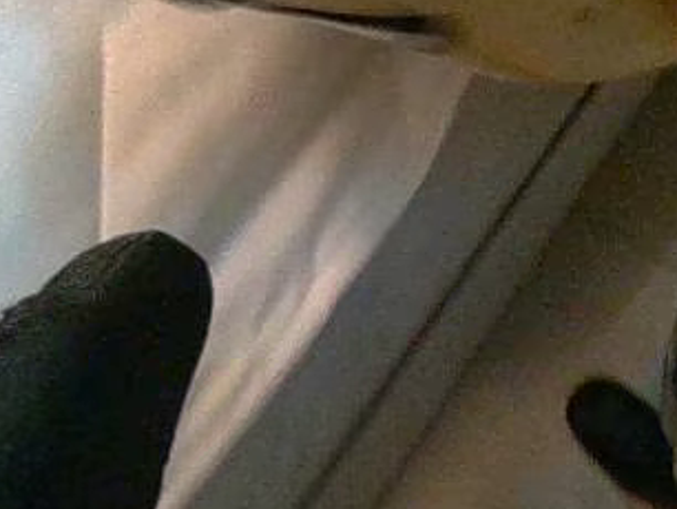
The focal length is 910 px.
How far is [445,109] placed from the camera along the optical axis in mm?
281

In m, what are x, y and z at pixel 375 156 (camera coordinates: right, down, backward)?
(0.011, -0.029, -0.267)

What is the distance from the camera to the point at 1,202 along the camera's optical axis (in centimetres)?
20.5

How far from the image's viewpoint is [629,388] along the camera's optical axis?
0.74 meters

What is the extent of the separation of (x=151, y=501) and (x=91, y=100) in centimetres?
14.4

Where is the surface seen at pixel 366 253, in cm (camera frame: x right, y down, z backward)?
(0.9, 0.0, -27.5)

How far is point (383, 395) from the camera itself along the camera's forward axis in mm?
509

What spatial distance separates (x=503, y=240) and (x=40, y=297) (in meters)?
0.47

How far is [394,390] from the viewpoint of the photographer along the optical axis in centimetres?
52.4

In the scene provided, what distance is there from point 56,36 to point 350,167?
8.9 cm

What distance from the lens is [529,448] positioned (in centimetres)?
72.2

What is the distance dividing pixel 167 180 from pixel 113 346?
0.15 m

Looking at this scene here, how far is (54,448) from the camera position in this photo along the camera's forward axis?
0.225 ft

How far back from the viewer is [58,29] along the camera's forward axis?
0.21m

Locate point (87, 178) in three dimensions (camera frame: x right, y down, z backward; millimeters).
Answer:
(-58, -18, -215)

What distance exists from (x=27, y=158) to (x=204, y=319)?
0.389 ft

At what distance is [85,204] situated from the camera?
8.47 inches
